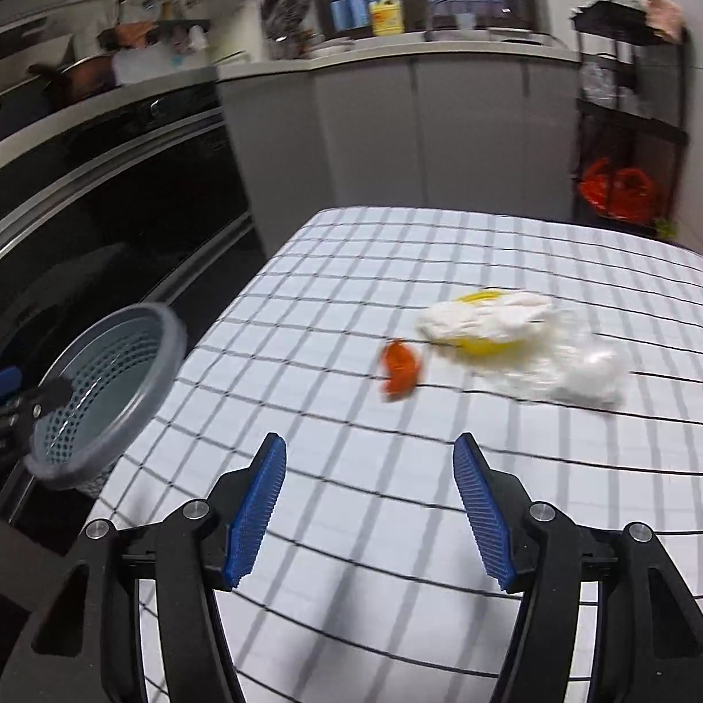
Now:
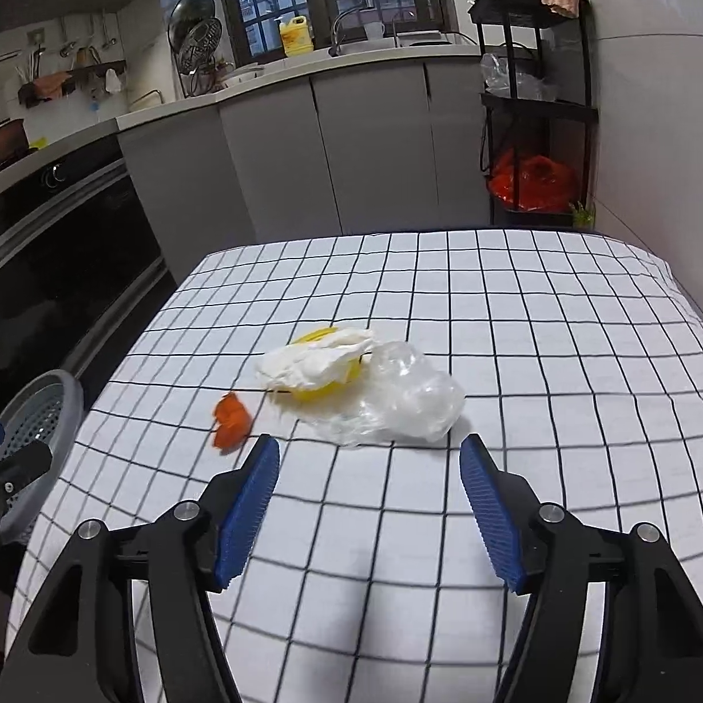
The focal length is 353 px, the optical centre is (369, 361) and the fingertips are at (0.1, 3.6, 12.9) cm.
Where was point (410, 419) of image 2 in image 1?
[589, 381]
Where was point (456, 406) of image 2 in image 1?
[625, 374]
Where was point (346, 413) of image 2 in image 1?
[524, 370]
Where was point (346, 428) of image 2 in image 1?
[525, 384]
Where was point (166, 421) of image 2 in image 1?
[308, 363]
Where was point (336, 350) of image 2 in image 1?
[523, 309]
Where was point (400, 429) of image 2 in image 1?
[577, 389]
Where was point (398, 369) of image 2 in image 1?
[576, 335]
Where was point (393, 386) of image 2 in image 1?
[573, 350]
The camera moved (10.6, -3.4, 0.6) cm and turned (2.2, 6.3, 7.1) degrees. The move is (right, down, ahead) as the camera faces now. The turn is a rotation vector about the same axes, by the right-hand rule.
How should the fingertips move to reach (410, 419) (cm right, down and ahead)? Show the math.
Match in image 1: (589, 381)
Lens distortion: too large to triangulate
Depth by eye ~ 22.0 cm
Right of the camera = (x - centre x) * depth / focal length = (410 - 369) * 22.0 / 353 = 2.6 cm
Down from the camera = (y - centre y) * depth / focal length = (419 - 361) * 22.0 / 353 = 3.6 cm
Offset = (right, down, depth) - fingertips = (2.6, 3.6, 22.0) - (0.1, 3.6, 12.9) = (2.5, 0.0, 9.1) cm
Is that point where the fingertips would close? no
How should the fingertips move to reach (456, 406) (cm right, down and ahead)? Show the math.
Match in image 1: (625, 374)
Lens distortion: too large to triangulate
Depth by eye ~ 21.5 cm
Right of the camera ~ 5.5 cm
Down from the camera ~ 2.9 cm
Offset = (right, down, depth) - fingertips = (5.5, 2.9, 21.5) - (0.1, 3.6, 12.9) = (5.4, -0.7, 8.6) cm
Is that point where the fingertips would close? no
